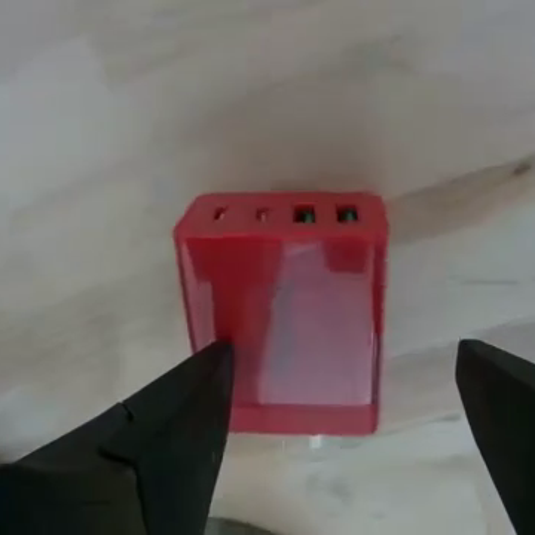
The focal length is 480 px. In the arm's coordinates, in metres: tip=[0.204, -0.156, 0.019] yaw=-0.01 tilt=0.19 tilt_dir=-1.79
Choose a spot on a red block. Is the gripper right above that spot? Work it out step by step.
Red block: pixel (281, 309)
Where the gripper would land: (342, 354)
Gap right in the image ≈ -0.013 m
Gap up in the image ≈ 0.011 m
Image right, in the arm's axes = (cos(yaw), sin(yaw)) = (cos(-0.01), sin(-0.01)) = (1.000, -0.010)
Image up, in the arm's axes = (-sin(yaw), cos(yaw)) = (0.010, 1.000)
Move = gap right × image right + gap up × image up = -0.013 × (1.000, -0.010) + 0.011 × (0.010, 1.000) = (-0.013, 0.011) m
Goal = tip + move = (0.204, -0.156) + (-0.013, 0.011) = (0.191, -0.145) m
Length of the move = √((-0.013)² + 0.011²) = 0.017 m
Lined up (within 0.02 m)? 0.017 < 0.02, so yes
